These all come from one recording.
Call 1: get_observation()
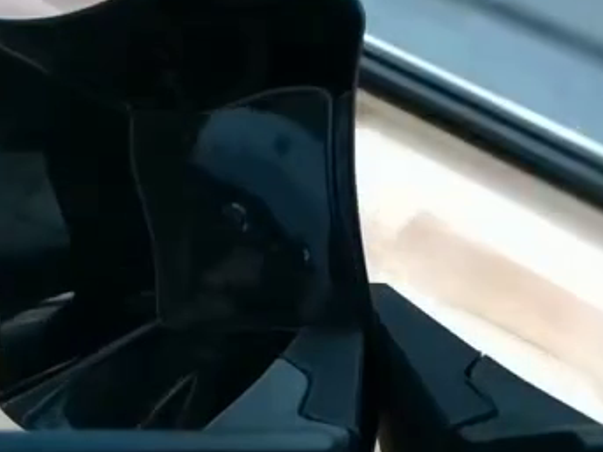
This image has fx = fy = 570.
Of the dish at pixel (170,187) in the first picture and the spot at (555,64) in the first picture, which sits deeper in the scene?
The spot at (555,64) in the first picture
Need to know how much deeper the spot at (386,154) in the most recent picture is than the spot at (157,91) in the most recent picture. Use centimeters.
21.3 cm
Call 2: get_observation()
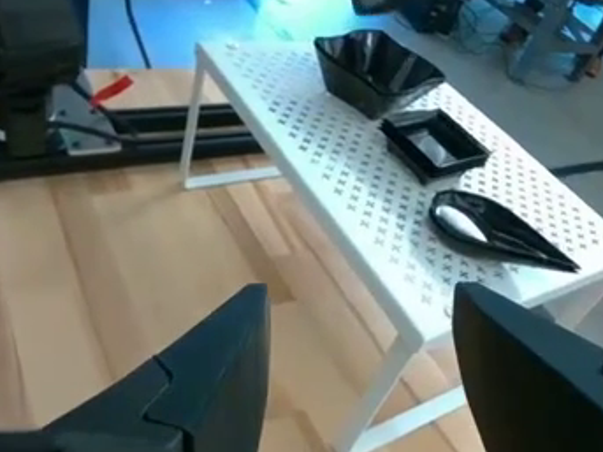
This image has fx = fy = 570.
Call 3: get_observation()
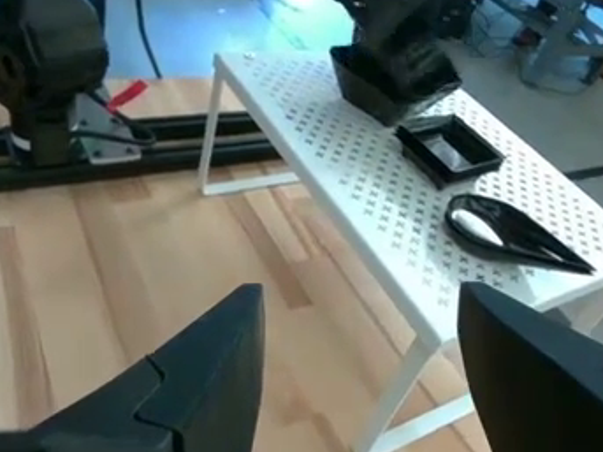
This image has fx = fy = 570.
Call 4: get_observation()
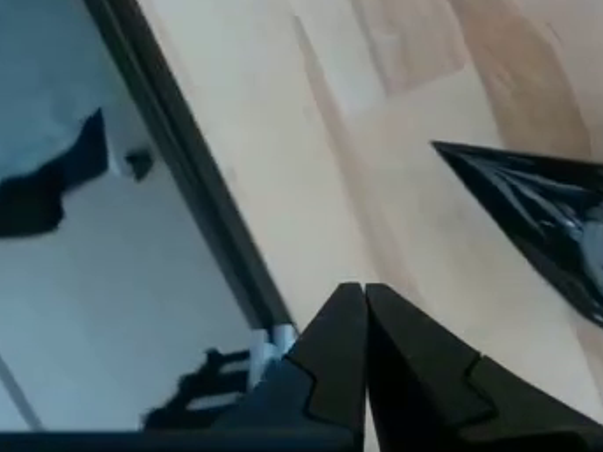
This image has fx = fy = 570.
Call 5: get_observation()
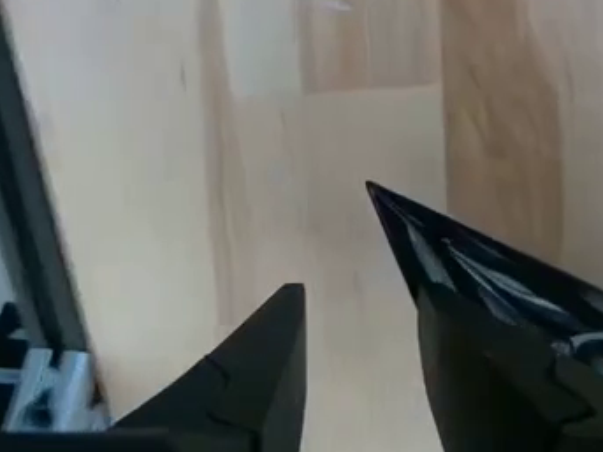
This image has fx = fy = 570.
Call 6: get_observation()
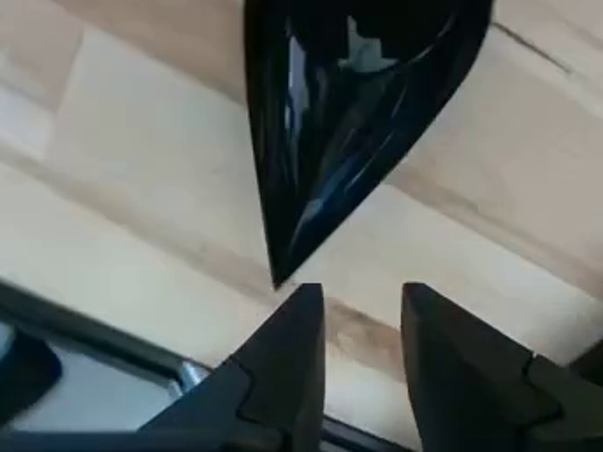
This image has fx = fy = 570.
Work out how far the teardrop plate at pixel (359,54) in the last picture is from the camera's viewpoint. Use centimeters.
11.0 cm
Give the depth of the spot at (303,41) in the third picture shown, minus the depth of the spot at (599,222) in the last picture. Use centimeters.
282.1 cm
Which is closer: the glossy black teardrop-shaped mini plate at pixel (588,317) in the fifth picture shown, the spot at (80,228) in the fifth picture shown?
The glossy black teardrop-shaped mini plate at pixel (588,317) in the fifth picture shown
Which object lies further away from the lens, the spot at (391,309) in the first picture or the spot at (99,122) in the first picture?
The spot at (99,122) in the first picture
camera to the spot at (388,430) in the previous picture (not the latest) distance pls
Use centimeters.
13.8 cm
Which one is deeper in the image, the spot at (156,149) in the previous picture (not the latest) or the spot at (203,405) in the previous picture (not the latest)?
The spot at (156,149) in the previous picture (not the latest)
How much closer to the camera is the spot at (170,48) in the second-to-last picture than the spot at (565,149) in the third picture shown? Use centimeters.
264.5 cm
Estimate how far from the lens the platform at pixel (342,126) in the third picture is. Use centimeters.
45.2 cm
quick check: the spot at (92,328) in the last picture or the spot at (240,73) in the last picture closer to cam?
The spot at (240,73) in the last picture
